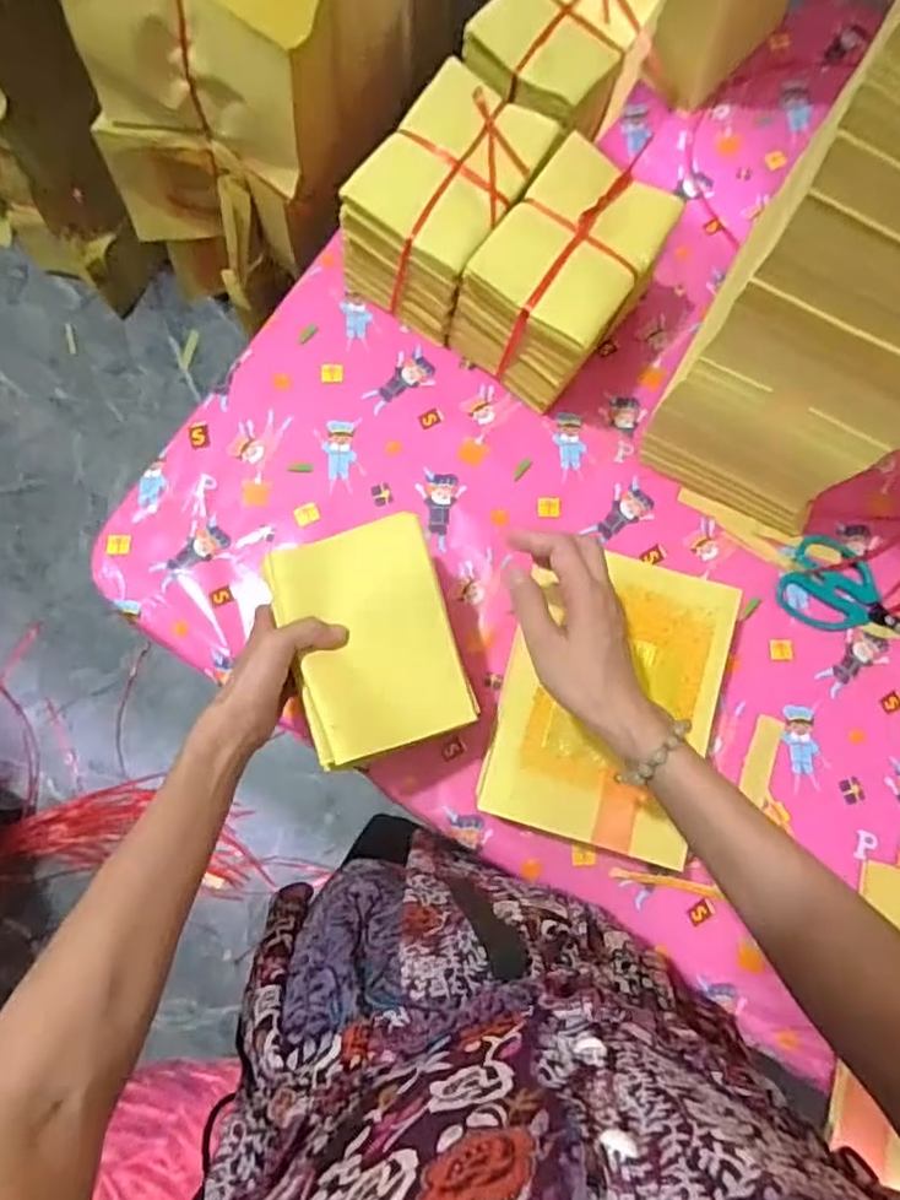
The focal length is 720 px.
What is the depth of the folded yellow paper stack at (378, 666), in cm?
52.7
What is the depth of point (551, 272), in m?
0.602
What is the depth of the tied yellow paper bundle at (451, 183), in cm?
67.4
